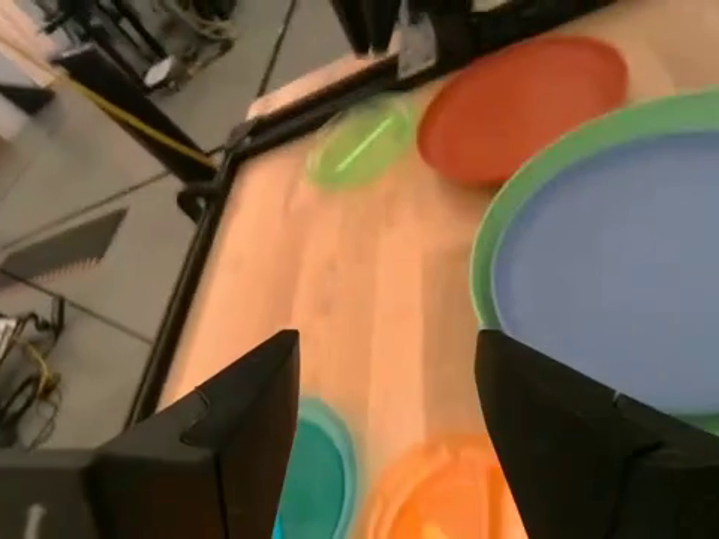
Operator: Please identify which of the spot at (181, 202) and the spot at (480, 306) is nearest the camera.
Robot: The spot at (480, 306)
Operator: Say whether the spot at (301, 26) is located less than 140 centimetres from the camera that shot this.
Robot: No
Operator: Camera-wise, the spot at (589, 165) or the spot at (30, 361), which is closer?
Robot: The spot at (589, 165)
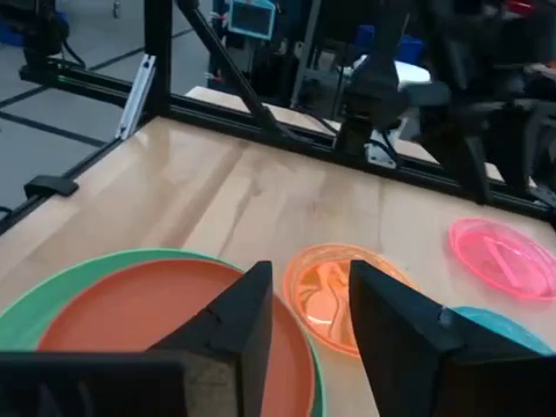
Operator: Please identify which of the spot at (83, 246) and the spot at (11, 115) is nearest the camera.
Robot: The spot at (83, 246)
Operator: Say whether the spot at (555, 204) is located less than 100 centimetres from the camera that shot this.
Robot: Yes
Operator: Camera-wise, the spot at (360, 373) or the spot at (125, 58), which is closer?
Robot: The spot at (360, 373)
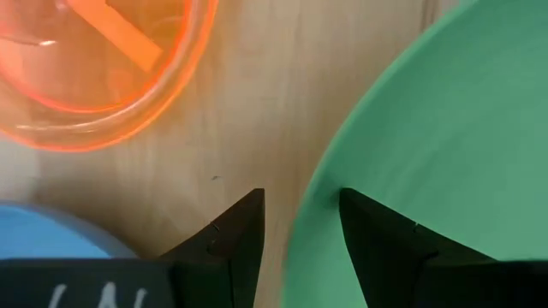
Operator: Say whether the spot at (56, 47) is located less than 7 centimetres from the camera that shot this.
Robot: No
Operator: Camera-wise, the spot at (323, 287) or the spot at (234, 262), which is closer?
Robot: The spot at (234, 262)
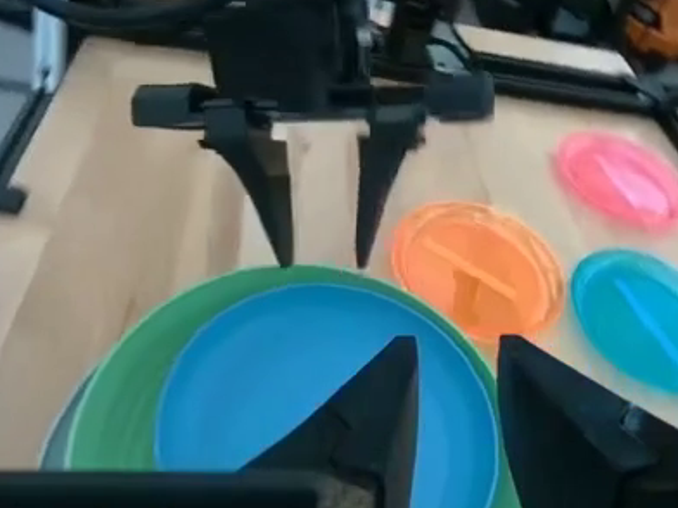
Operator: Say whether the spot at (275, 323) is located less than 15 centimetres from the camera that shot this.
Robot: No
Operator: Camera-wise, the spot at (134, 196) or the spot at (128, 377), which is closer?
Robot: The spot at (128, 377)
